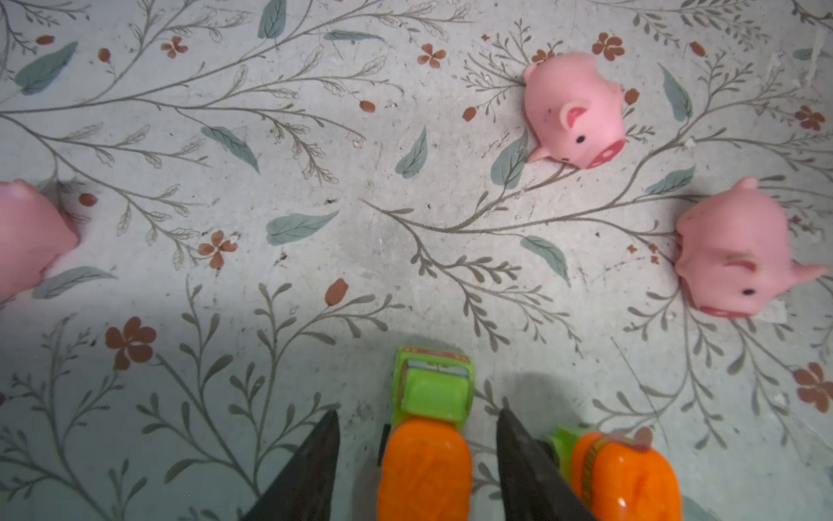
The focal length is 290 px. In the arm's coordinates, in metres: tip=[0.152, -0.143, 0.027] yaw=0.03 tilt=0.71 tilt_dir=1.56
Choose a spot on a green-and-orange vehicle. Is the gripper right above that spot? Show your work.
Green-and-orange vehicle: pixel (423, 451)
Where the gripper would land: (414, 429)
Error right in the picture ≈ 0.002 m
Error up in the picture ≈ -0.001 m
Picture right, in the arm's axes = (cos(yaw), sin(yaw)) = (cos(0.03), sin(0.03)) = (1.000, 0.030)
Picture up, in the arm's axes = (-sin(yaw), cos(yaw)) = (-0.030, 1.000)
Move = error right × picture right + error up × picture up = 0.002 × (1.000, 0.030) + (-0.001) × (-0.030, 1.000) = (0.002, -0.001) m
Target = tip + move = (0.152, -0.143) + (0.002, -0.001) = (0.154, -0.144) m
Distance to move = √(0.002² + (-0.001)²) = 0.002 m
Lined up (within 0.02 m)? 0.002 < 0.02, so yes
